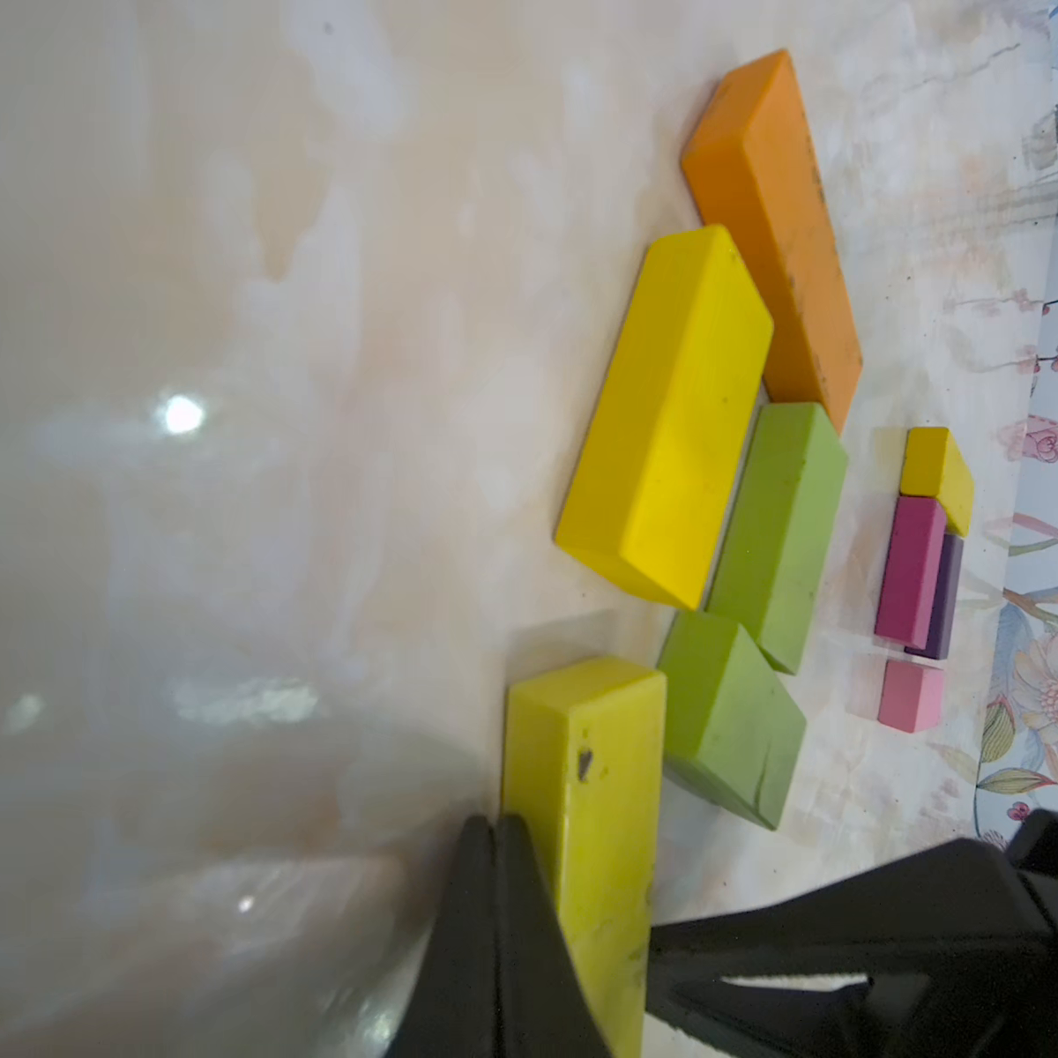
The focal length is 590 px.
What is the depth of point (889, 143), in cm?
21.2
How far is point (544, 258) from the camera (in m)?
0.094
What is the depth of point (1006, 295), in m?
0.434
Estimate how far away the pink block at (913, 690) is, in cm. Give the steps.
Physical size ≈ 3.0 cm
Endpoints: (907, 731), (918, 664)
Apparent size = √((918 − 907)² + (731 − 664)²) = 68 px
Depth = focal length × physical size / apparent size = 590 × 3.0 / 68 = 26.0 cm
